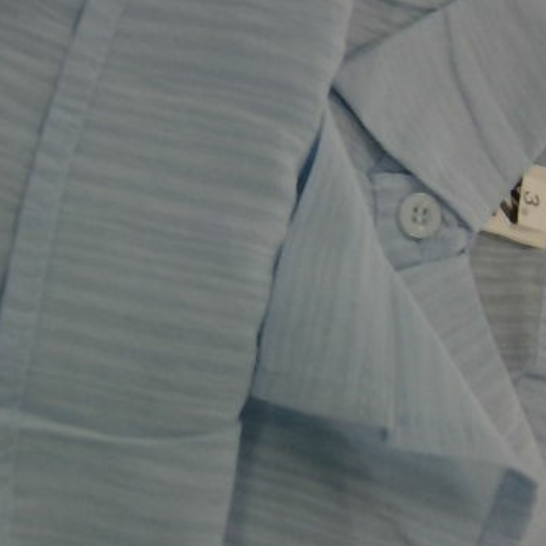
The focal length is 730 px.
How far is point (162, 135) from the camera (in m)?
0.169
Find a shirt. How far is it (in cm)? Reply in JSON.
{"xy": [65, 322], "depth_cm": 15.3}
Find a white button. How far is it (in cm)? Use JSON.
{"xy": [419, 218], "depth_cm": 19.5}
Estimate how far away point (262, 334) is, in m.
0.171
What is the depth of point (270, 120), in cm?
17.1
